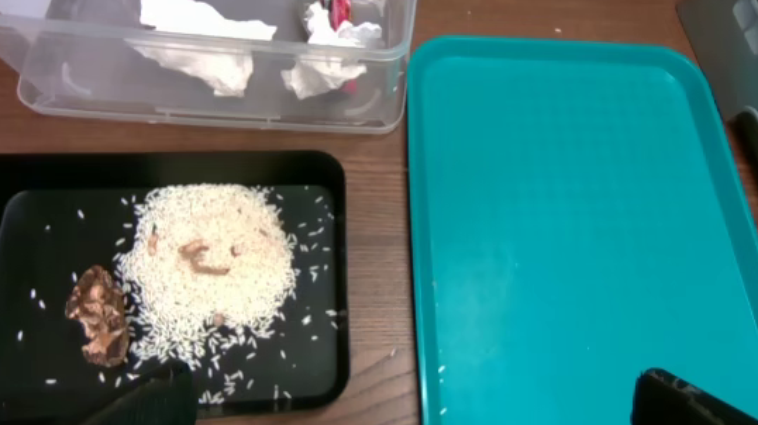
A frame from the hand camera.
**Question:** How far across, left or right, is the black tray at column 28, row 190 from the jaws?
**Answer:** Left 0.299 m

**Question:** The black tray: how far in front of the fingers, along the direction the hand points?
**Answer:** About 0.253 m

